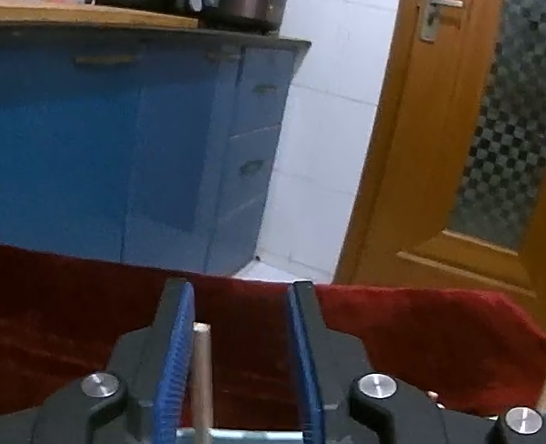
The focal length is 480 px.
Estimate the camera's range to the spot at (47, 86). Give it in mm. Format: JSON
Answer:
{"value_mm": 608}
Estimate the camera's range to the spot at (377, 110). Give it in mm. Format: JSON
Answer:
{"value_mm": 1403}
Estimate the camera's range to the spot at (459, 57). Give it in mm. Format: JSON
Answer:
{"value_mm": 1254}
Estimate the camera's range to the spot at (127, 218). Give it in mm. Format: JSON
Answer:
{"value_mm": 913}
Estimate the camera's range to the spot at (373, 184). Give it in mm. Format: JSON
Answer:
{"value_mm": 1473}
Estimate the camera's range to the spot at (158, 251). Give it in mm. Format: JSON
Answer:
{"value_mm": 1076}
